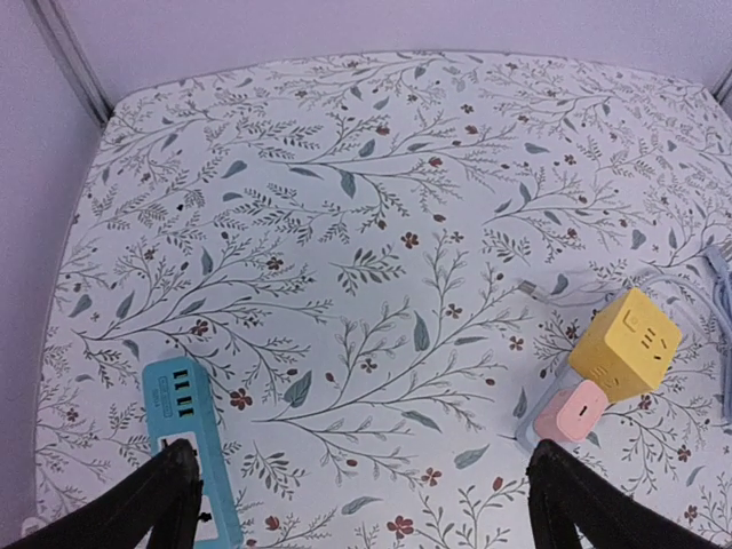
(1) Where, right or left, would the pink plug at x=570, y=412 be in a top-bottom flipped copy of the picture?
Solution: Right.
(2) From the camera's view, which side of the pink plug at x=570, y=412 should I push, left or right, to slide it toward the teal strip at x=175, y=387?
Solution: Right.
